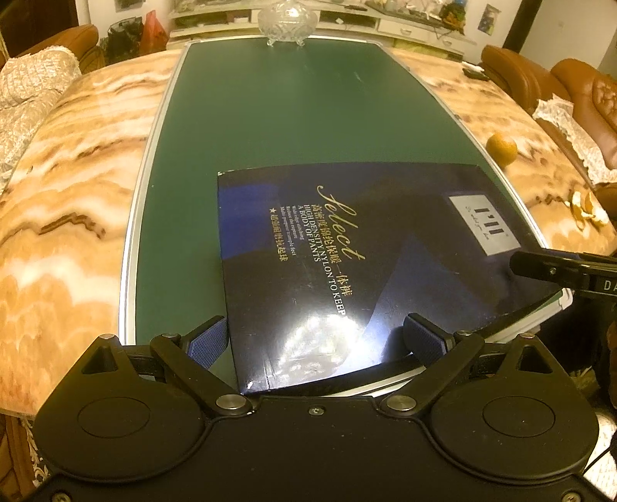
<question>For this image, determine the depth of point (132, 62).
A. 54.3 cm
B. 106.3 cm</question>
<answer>A.</answer>
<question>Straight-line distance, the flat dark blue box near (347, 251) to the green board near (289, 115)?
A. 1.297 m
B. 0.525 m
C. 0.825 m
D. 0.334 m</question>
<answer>D.</answer>
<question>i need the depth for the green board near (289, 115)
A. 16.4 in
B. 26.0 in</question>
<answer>A.</answer>
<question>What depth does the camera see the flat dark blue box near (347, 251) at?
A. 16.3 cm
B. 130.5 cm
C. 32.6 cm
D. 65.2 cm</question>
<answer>A.</answer>
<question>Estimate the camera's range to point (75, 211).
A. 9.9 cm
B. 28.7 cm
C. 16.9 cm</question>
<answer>B.</answer>
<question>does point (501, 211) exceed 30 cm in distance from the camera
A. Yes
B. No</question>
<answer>B.</answer>
